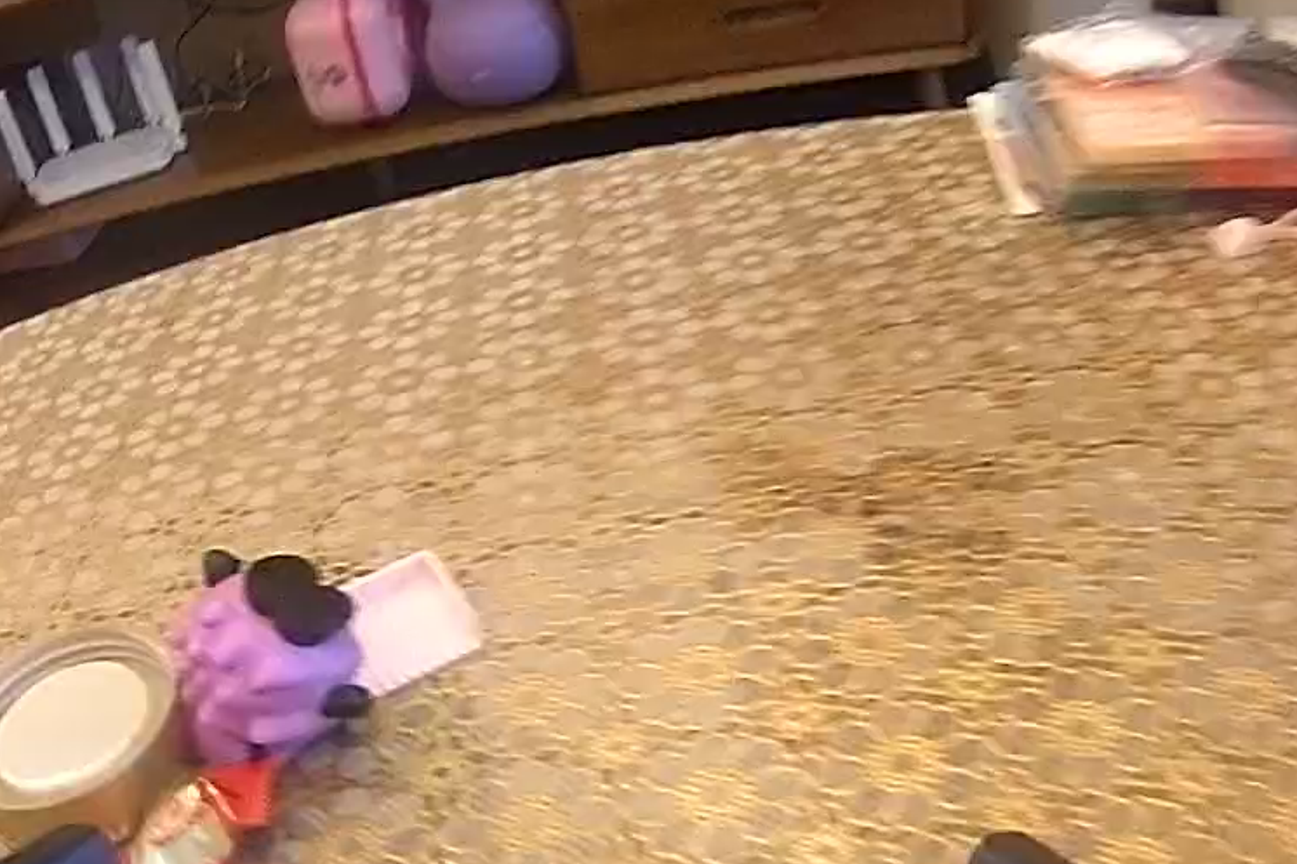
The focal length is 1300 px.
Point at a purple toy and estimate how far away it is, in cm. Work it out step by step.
Pixel: (263, 649)
Edges: (248, 565), (286, 754)
Apparent span = sqrt((286 - 248)^2 + (754 - 565)^2) = 193 px
Physical span ≈ 5.3 cm
Distance = focal length * physical span / apparent span = 1300 * 5.3 / 193 = 35.7 cm
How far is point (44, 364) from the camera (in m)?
0.60
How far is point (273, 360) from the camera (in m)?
0.55
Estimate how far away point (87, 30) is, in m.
1.70
